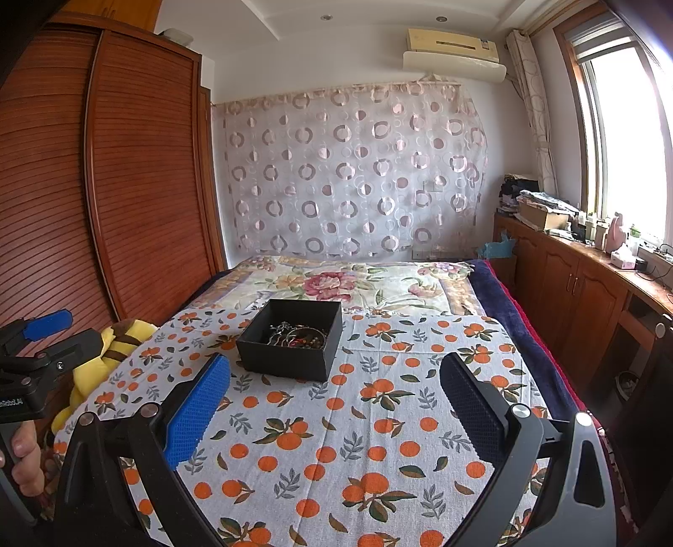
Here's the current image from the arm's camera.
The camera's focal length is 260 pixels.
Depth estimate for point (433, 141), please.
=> 174.5 centimetres
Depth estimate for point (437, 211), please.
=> 196.8 centimetres
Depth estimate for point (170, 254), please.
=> 104.8 centimetres
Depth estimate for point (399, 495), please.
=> 17.5 centimetres
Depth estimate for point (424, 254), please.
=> 213.3 centimetres
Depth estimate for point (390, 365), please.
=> 34.9 centimetres
